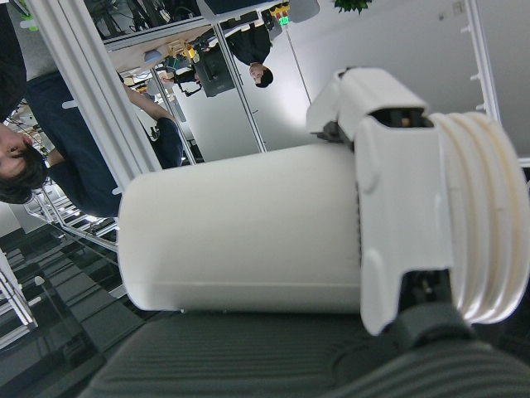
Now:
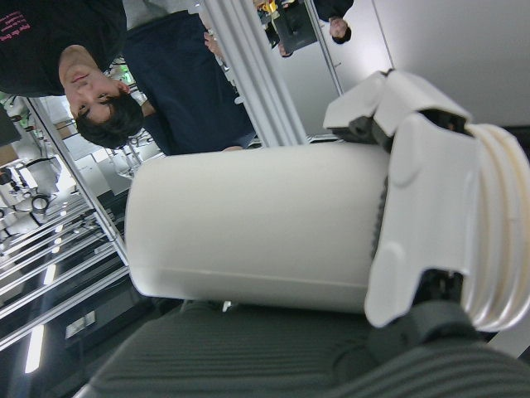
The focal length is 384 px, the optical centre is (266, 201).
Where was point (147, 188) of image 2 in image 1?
moved
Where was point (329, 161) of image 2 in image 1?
moved
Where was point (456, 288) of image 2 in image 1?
on the gripper
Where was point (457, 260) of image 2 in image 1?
moved
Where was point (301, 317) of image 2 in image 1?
moved
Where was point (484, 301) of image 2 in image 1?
moved
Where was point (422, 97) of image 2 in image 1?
moved
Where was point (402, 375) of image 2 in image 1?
on the gripper
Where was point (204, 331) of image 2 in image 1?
on the gripper
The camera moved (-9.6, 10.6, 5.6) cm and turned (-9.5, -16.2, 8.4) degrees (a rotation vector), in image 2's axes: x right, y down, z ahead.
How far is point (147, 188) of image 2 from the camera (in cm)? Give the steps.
In image 1: it moved, so can't triangulate
Depth by eye ≈ 12.8 cm
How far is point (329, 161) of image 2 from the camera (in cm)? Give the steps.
In image 1: it moved, so can't triangulate
Depth by eye ≈ 11.1 cm
